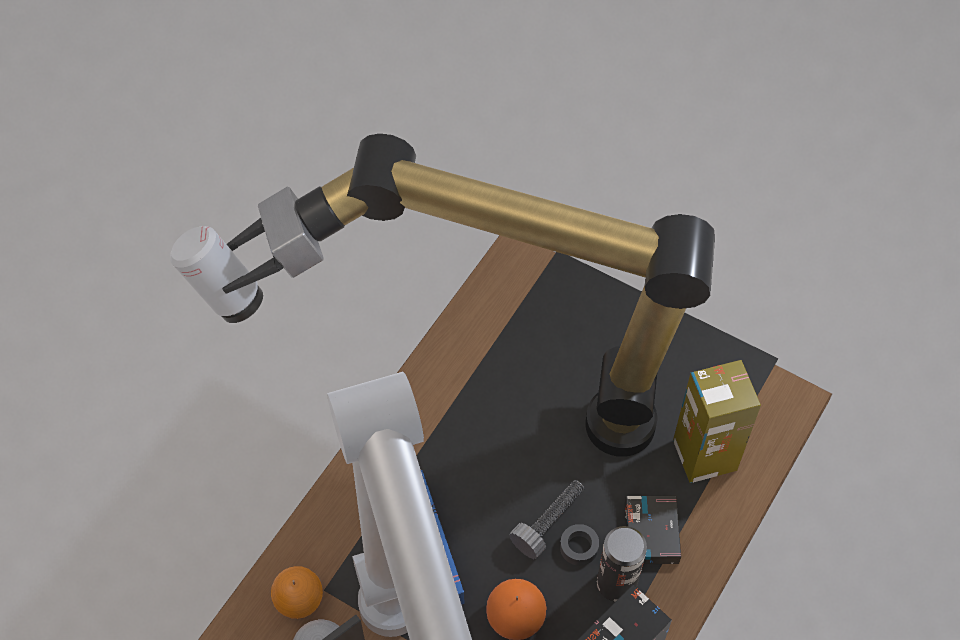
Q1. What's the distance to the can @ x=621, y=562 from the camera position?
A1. 1.76 m

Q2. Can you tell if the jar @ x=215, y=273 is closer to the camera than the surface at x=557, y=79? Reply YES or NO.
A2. YES

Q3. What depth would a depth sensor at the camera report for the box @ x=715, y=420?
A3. 1.81 m

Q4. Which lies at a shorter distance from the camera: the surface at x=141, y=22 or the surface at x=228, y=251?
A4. The surface at x=228, y=251

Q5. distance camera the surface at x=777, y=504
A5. 2.93 m

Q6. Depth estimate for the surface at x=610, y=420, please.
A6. 1.91 m

